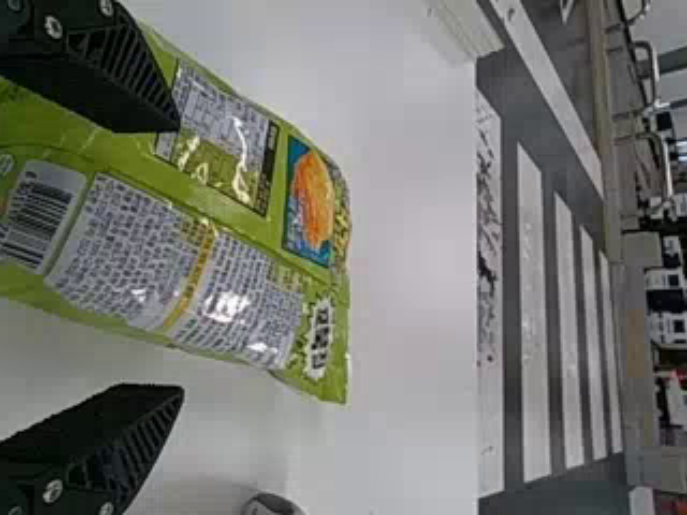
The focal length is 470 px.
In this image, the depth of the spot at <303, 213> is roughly 26.6 cm.
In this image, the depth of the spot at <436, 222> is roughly 52.6 cm.
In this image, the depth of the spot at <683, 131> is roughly 1196.9 cm.
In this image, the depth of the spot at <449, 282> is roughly 53.3 cm.
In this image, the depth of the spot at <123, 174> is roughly 18.7 cm.
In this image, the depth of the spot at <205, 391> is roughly 27.1 cm.
